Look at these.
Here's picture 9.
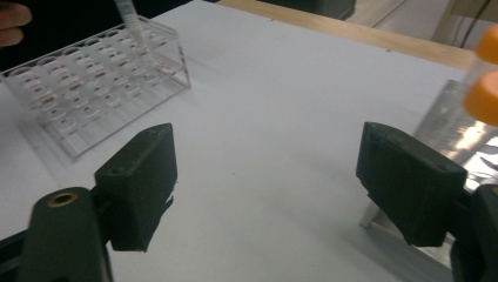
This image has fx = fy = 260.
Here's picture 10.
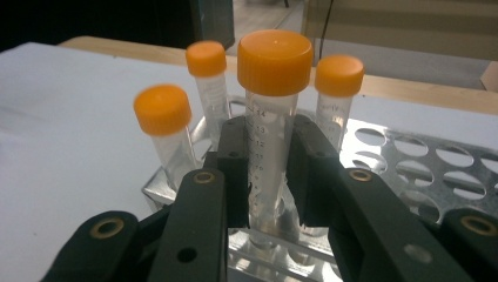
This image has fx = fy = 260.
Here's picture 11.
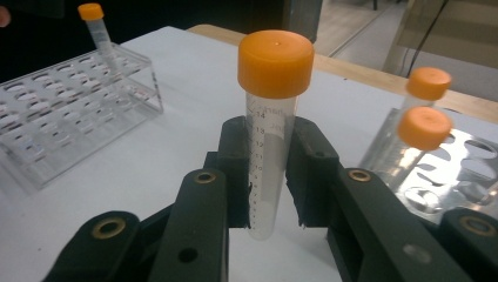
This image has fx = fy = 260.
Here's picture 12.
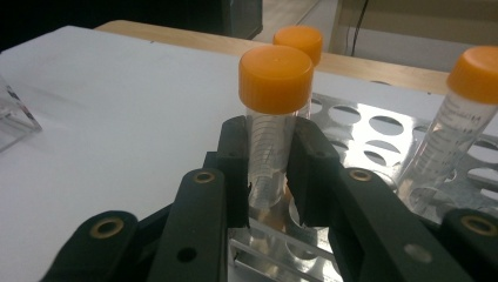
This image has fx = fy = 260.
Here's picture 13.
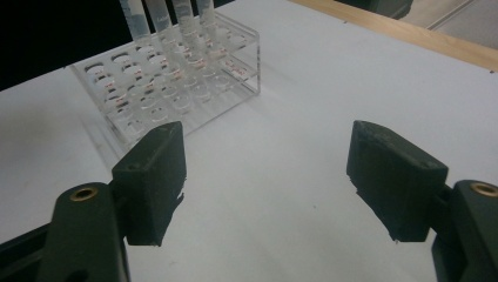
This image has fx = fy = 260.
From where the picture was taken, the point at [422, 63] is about 31 centimetres away.
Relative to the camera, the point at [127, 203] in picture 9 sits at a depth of 7 centimetres.
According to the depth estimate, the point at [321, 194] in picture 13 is 21 centimetres from the camera.
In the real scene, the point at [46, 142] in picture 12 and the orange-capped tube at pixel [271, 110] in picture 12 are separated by 28 centimetres, point to point.
